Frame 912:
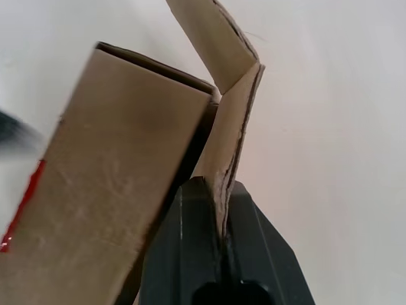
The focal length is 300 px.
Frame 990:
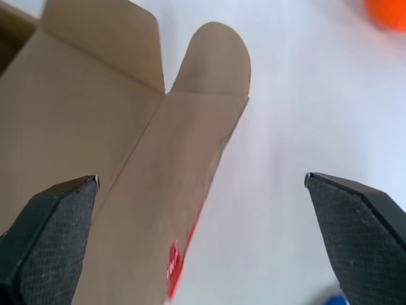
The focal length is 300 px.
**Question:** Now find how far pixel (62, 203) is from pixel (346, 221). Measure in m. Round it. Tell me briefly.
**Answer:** roughly 0.07 m

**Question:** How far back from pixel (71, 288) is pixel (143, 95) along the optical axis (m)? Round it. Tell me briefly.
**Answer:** Close to 0.15 m.

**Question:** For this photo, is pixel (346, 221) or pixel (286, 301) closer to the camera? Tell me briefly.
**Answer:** The closer one is pixel (346, 221).

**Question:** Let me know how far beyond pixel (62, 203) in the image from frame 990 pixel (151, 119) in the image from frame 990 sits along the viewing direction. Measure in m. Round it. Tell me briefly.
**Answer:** Just about 0.15 m.

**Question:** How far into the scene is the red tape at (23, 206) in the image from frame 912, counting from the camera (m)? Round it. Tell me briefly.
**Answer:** I'd say 0.11 m.

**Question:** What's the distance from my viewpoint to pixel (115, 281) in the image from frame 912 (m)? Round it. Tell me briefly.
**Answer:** It's 0.10 m away.

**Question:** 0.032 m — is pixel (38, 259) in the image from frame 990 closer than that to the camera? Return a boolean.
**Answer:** False

